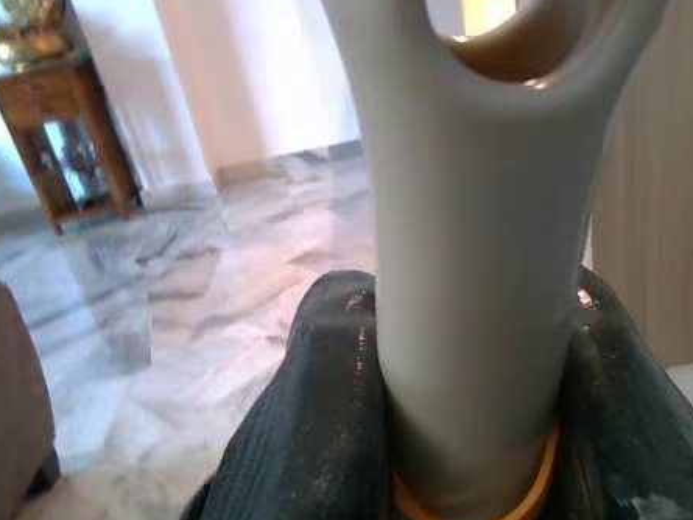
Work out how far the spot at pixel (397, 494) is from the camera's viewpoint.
Estimated at 7 cm.
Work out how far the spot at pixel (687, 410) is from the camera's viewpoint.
Estimated at 6 cm.
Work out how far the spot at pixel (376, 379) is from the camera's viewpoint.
Estimated at 7 cm.
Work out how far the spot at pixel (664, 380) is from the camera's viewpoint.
Estimated at 7 cm.
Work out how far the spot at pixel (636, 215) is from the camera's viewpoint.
Estimated at 107 cm.
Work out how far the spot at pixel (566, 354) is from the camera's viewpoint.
Estimated at 7 cm.
